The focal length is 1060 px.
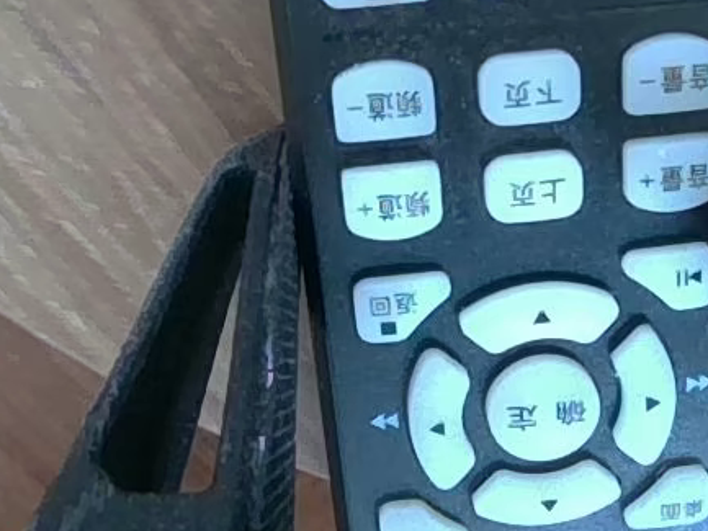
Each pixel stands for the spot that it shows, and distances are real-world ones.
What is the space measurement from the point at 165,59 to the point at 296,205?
0.03 m

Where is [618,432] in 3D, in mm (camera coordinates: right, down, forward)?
(29, 18, 116)

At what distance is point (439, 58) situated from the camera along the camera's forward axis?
10.2 centimetres

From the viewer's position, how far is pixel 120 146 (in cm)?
12.7

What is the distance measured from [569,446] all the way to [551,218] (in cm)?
2.6

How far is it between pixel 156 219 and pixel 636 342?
0.06 m

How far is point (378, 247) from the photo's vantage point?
0.11m

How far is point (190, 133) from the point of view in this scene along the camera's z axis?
4.98 inches

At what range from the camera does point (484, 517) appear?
12.0 centimetres

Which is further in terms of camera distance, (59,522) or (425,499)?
(425,499)

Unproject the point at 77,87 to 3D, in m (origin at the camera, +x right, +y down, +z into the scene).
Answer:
(-0.032, -0.021, 0.124)

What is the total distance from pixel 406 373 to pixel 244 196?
26mm

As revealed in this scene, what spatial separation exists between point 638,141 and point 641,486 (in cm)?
4.0

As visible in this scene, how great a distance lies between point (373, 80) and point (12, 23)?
4.5 centimetres

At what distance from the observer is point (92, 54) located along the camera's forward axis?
12.3 cm

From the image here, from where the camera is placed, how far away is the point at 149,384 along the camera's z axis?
0.09m

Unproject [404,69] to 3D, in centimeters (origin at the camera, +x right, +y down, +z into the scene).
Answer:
(0.5, -1.9, 10.3)

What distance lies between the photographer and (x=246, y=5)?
12.1cm

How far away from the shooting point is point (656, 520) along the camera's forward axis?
0.12 m

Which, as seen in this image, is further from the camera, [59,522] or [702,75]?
[702,75]
